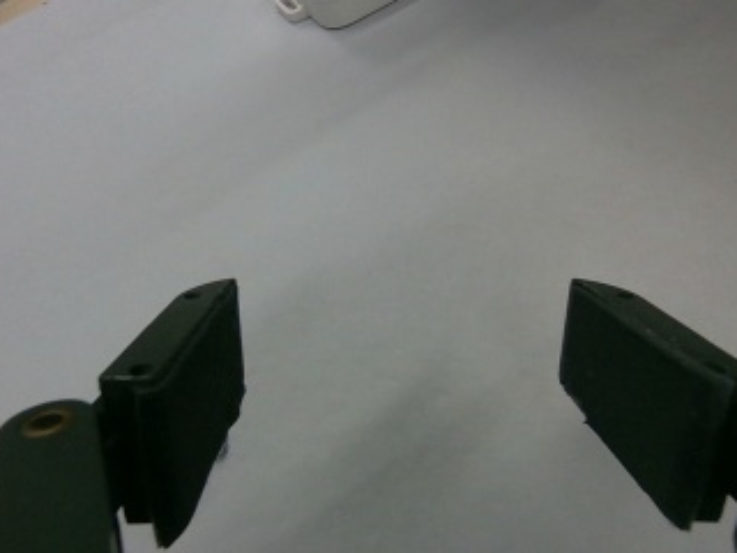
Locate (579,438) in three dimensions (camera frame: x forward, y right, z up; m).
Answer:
(0.127, 0.054, -0.041)

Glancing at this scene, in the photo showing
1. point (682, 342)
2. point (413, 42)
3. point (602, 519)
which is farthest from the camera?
point (413, 42)

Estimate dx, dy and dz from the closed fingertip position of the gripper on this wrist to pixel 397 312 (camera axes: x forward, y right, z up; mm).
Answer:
(42, 0, -4)

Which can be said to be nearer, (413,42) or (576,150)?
(576,150)

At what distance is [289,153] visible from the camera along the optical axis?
0.665ft

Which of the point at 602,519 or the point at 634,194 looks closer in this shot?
the point at 602,519

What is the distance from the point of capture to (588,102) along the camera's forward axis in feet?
0.615

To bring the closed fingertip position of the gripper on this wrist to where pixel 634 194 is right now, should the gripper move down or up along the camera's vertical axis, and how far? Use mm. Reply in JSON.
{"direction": "up", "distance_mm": 34}

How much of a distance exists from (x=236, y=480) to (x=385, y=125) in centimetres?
14.0

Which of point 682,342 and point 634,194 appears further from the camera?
point 634,194

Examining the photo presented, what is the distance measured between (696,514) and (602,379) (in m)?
0.024

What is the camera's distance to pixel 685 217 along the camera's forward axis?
0.507 ft

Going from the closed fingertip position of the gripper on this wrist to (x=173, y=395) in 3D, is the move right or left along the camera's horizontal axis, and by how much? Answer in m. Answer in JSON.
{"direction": "left", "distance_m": 0.035}

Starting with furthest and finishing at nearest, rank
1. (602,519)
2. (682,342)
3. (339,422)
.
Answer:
(339,422) → (602,519) → (682,342)

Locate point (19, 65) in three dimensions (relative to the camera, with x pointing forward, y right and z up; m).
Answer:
(0.284, -0.201, 0.121)

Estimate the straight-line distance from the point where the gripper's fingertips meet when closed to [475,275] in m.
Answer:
0.051

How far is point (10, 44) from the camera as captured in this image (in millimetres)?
300

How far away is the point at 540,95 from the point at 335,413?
14.3 cm

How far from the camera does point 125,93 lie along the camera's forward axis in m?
0.249

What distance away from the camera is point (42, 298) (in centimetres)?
18.6

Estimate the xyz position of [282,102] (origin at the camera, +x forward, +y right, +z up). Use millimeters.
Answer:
(221, -38, 77)

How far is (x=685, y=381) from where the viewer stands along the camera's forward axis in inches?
2.73

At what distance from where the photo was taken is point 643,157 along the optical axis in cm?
16.9

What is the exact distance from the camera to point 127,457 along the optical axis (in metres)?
0.067

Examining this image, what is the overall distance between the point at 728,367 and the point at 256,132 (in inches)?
7.48

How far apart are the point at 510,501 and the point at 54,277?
0.586ft

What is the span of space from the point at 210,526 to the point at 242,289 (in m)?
0.074
